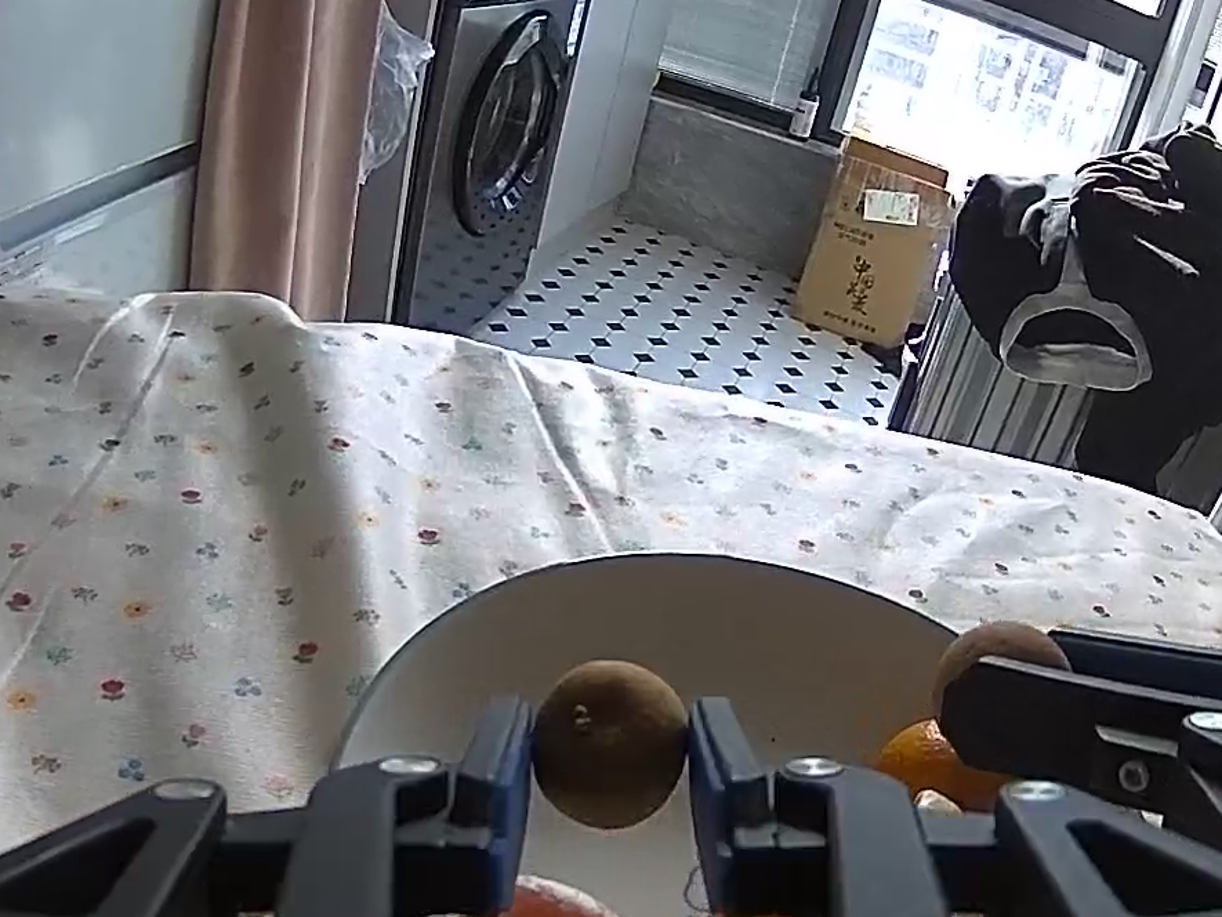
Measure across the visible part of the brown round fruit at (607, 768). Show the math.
True size ~ 2.2 cm
Opposite edges: (602, 827), (617, 662)
Apparent size = sqrt((617 - 602)**2 + (827 - 662)**2) = 166 px
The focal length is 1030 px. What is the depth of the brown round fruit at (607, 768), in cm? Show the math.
Depth = focal length * true size / apparent size = 1030 * 2.2 / 166 = 13.7 cm
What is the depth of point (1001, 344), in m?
1.130
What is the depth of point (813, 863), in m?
0.092
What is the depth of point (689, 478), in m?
0.399
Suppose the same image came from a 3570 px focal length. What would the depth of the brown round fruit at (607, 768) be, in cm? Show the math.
Depth = focal length * true size / apparent size = 3570 * 2.2 / 166 = 47.3 cm
